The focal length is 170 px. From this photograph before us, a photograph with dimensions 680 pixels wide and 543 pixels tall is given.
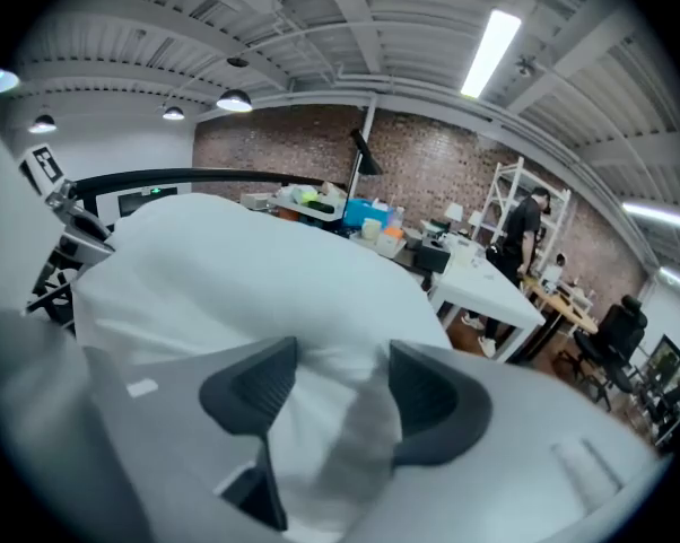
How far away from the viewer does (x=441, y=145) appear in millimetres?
1943

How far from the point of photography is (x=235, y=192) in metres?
3.663

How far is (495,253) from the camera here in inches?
46.70

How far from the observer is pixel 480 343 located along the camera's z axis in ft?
4.500

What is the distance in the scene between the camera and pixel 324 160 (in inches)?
105.43

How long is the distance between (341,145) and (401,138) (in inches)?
39.61

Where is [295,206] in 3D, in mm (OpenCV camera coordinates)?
(-214, -311, 761)

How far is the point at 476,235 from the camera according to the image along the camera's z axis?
2.154 metres

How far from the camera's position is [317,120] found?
7.864 feet

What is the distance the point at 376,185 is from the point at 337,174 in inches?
28.94

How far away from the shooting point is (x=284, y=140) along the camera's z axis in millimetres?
2755

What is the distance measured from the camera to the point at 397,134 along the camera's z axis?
83.03 inches

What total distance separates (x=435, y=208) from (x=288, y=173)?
2.788m

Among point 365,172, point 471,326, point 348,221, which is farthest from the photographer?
point 471,326

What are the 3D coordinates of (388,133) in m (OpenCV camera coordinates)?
(0.762, -2.161, 2.148)

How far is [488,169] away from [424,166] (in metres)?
1.028

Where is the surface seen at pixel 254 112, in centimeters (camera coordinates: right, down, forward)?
(-195.8, -356.8, 267.9)

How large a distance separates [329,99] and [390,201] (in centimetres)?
215.9

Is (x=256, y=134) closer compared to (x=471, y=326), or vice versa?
(x=471, y=326)

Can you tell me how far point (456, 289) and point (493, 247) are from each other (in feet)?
3.771

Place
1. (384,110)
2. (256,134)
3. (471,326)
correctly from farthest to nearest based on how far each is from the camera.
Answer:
1. (256,134)
2. (384,110)
3. (471,326)

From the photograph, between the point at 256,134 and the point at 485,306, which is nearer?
the point at 485,306

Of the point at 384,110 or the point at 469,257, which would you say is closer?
the point at 469,257
